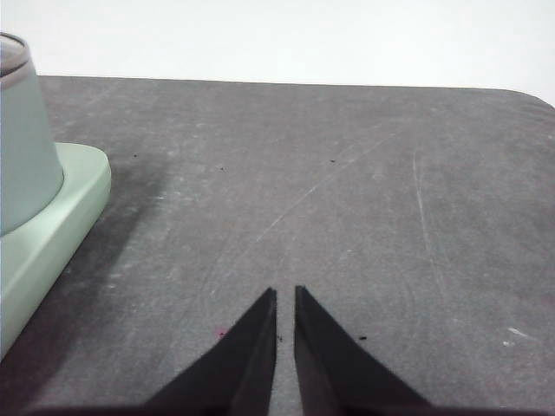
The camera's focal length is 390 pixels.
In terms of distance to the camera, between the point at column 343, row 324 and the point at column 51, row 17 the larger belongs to the point at column 51, row 17.
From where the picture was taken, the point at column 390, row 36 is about 644 mm away.
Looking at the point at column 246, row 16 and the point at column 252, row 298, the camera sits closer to the point at column 252, row 298.
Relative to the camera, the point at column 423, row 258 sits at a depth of 314 mm.
